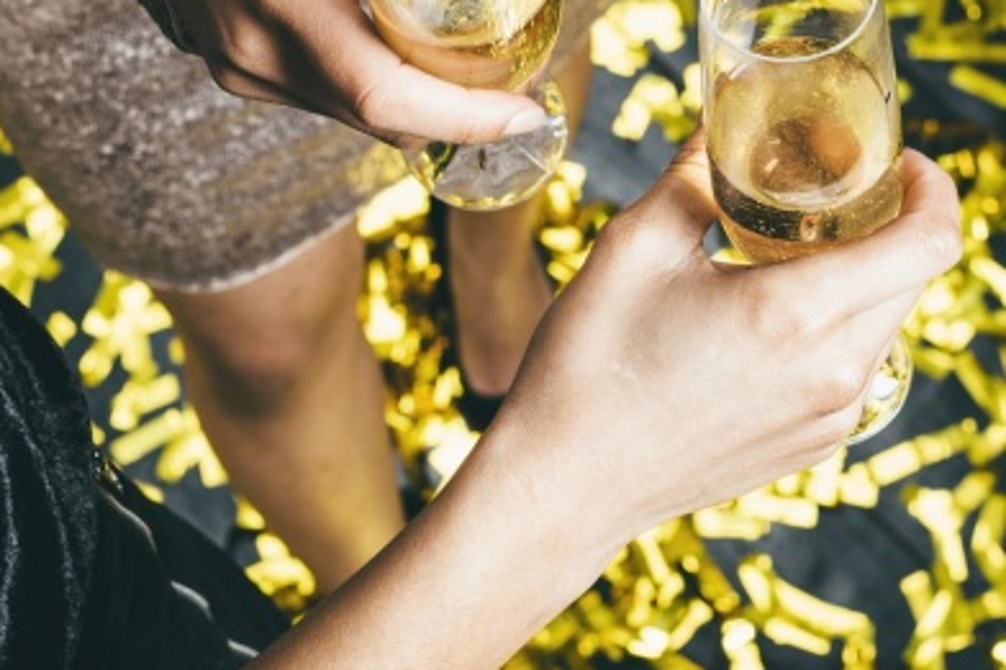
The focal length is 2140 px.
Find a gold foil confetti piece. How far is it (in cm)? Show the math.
Position in the image: (801, 604)
Edges: (740, 573), (871, 640)
Span in the image = sqrt((871 - 740)^2 + (640 - 573)^2) = 147 px
Actual span: about 6.2 cm
Distance from the camera = focal length * actual span / span in the image = 2140 * 6.2 / 147 = 90.3 cm
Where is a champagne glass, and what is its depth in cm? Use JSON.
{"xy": [801, 106], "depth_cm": 55.6}
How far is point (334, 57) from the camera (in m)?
0.533
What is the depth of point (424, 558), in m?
0.520
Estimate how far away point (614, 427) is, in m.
0.526
